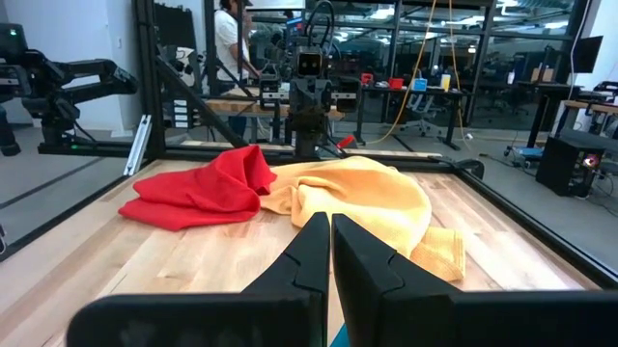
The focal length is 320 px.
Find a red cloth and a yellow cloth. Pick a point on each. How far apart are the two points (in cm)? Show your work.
Red cloth: at (205, 196), depth: about 52.7 cm
Yellow cloth: at (357, 188), depth: about 57.5 cm
Difference across the image: about 26.3 cm
Depth difference = 57.5 - 52.7 = 4.8 cm
Straight-line distance = sqrt(difference across the image^2 + depth difference^2) = sqrt(26.3^2 + 4.8^2) = 26.7 cm
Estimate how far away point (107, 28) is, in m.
3.54
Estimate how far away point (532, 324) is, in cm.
3.6
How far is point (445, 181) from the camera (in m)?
0.72
